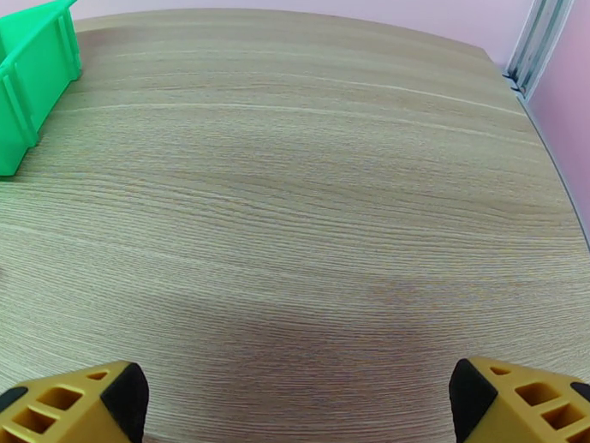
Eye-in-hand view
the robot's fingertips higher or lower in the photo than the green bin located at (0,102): lower
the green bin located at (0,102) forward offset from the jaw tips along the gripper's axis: 0.12 m
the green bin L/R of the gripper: left
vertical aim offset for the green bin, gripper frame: up 0.07 m
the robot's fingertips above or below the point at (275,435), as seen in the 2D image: above
